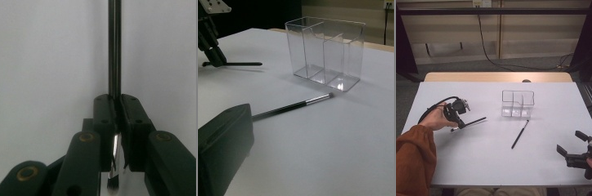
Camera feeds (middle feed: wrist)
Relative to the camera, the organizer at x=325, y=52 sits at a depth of 28 centimetres.
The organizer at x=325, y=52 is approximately 13 centimetres in width.
